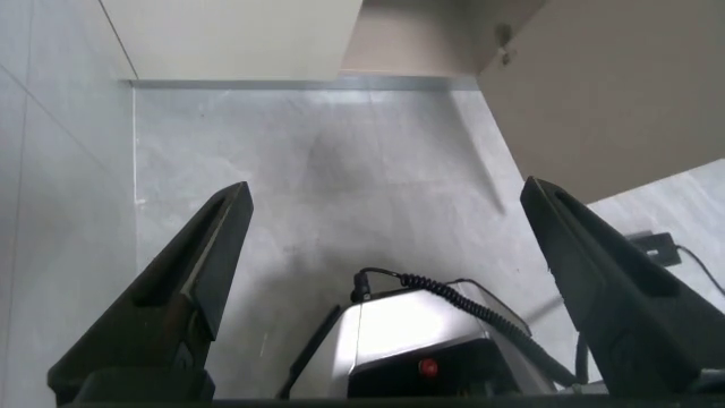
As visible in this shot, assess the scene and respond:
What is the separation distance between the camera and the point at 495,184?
3.263 ft

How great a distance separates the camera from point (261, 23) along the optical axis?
0.615 m

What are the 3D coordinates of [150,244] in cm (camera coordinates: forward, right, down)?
(71.1, -40.6, 7.1)

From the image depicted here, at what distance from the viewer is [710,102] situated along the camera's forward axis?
52.2 cm

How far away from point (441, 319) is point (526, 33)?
2.003ft

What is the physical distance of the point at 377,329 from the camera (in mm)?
552

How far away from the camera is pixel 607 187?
68.3 cm

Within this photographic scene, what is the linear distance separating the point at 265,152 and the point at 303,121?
122 mm

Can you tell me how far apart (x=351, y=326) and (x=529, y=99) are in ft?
1.986

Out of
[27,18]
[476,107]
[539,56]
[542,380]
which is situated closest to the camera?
[27,18]

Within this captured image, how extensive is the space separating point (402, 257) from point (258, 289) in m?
0.328

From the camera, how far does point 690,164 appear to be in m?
0.558

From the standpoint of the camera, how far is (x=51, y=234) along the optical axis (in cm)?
41.4

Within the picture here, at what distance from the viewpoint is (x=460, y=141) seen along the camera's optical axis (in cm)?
100.1

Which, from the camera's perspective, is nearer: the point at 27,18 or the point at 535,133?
the point at 27,18

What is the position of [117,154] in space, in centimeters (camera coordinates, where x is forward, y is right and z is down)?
(65.1, -43.1, -9.4)

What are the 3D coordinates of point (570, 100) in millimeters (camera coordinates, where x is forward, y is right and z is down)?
(700, 407, -207)

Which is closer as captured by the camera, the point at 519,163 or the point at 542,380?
the point at 542,380

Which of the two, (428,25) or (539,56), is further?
(428,25)

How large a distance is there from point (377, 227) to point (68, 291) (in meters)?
0.582

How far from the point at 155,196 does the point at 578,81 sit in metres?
0.849

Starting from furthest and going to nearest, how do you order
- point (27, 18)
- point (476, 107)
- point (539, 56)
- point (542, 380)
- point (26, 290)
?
point (476, 107) > point (539, 56) > point (542, 380) > point (27, 18) > point (26, 290)

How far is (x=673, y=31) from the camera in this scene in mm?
536
